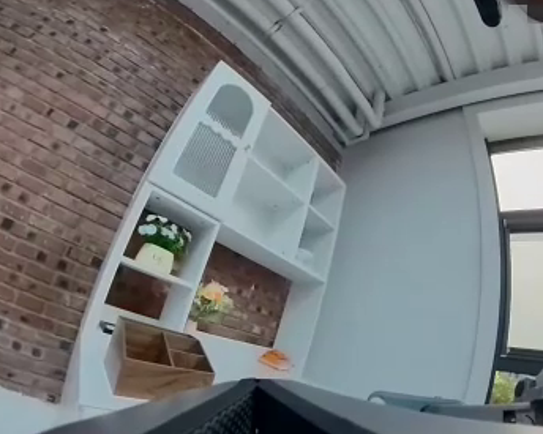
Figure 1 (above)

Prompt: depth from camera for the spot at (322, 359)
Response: ~132cm

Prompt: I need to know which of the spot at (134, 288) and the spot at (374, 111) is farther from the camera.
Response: the spot at (374, 111)

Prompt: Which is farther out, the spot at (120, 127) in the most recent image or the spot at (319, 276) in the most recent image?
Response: the spot at (319, 276) in the most recent image

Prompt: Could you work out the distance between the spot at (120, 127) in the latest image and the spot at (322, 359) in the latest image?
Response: ~170cm

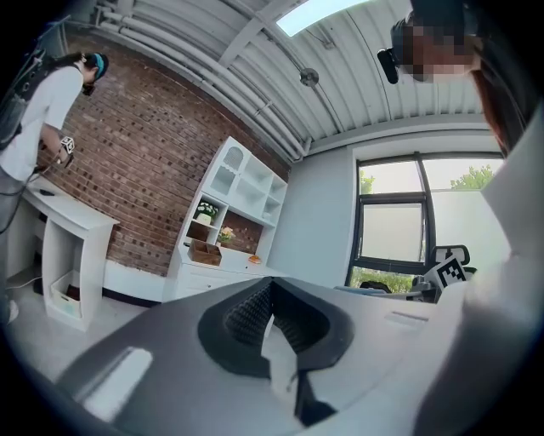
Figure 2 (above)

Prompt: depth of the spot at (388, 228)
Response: ~130cm

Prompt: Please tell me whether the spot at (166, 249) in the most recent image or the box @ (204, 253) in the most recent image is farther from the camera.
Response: the spot at (166, 249) in the most recent image

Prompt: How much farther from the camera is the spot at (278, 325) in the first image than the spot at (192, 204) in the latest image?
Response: 34cm

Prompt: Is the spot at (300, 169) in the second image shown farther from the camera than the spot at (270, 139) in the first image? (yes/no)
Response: yes

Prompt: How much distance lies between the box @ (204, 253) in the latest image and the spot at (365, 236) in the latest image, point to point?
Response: ~182cm

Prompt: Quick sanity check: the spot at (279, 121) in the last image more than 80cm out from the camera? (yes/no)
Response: yes

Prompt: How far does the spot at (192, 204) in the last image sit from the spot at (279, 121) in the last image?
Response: ~151cm

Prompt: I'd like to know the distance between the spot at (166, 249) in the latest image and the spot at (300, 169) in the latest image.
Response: ~235cm

